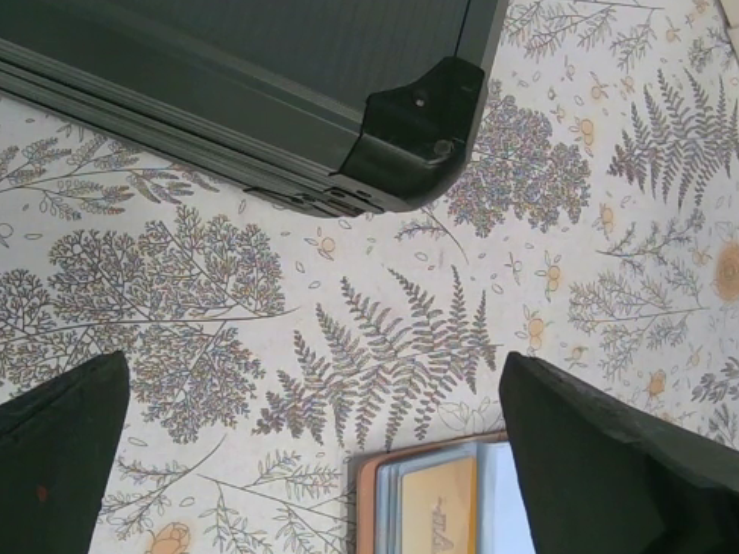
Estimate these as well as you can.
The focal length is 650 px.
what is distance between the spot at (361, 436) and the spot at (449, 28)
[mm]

approximately 211 millimeters

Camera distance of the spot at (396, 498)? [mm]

approximately 343 millimeters

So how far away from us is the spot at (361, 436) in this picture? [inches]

approximately 13.7 inches

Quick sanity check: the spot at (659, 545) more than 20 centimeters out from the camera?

nope

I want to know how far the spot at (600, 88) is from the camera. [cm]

approximately 43.2 centimeters

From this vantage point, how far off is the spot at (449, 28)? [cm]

approximately 22.5 centimeters

